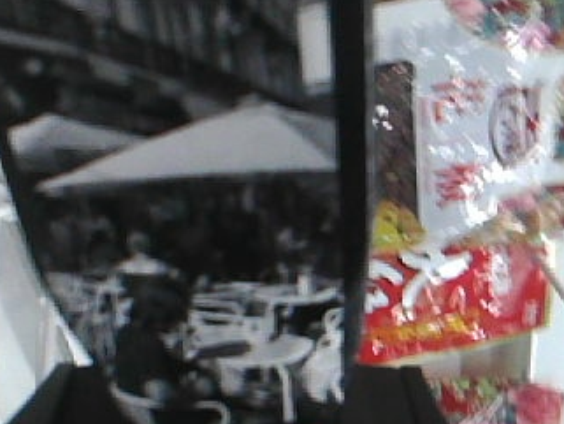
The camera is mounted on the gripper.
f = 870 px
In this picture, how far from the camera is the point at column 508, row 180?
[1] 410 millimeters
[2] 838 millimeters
[1]
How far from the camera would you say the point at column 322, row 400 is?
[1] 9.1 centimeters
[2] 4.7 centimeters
[1]
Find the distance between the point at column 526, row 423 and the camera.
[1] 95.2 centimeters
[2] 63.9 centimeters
[2]
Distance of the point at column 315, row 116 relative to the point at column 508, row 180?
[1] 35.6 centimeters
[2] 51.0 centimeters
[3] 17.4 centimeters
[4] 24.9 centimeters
[1]
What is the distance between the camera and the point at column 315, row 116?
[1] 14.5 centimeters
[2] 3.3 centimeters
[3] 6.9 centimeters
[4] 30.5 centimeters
[3]
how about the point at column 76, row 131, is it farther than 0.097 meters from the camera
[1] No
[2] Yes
[1]
